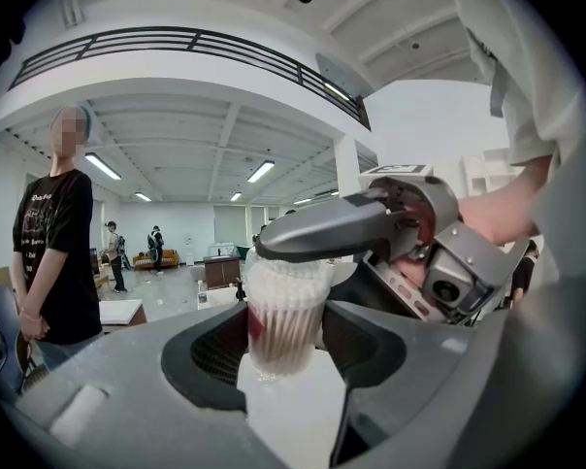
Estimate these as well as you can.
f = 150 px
**Let me know the depth of the cotton swab container. Measure in m.**
0.07 m

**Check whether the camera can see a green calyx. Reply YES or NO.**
NO

**distance from camera to point (x=194, y=217), in m?**
4.79 m

**Which one is closer to the lens, point (x=323, y=126) or point (x=299, y=202), in this image?**
point (x=323, y=126)

